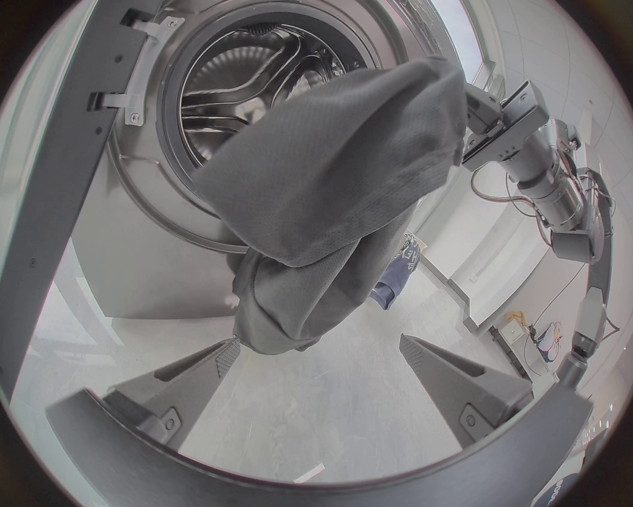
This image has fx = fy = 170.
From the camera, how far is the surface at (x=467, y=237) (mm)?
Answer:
Roughly 1654 millimetres from the viewpoint.
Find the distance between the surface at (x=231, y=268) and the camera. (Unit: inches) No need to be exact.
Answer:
Somewhere near 12 inches.
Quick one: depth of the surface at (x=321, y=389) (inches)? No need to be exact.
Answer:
Roughly 15 inches.
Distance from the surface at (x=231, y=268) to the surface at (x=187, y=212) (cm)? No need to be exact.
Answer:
It's about 13 centimetres.
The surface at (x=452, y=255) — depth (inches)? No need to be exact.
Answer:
It's about 71 inches away.
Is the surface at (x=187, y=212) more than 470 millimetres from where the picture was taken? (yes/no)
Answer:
no
